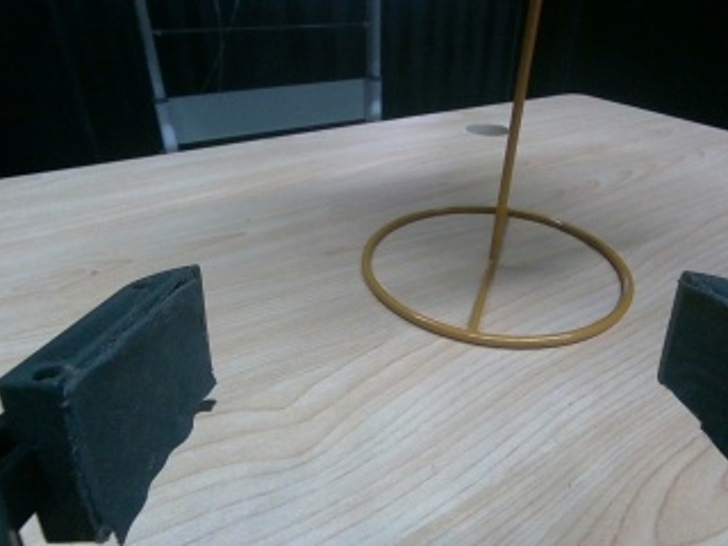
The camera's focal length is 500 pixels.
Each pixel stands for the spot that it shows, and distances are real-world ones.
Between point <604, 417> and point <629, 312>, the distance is 3.3 inches.
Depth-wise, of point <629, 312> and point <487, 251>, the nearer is point <629, 312>.
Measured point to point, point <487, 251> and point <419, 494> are 7.1 inches apart.
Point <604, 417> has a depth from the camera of 7.8 inches.
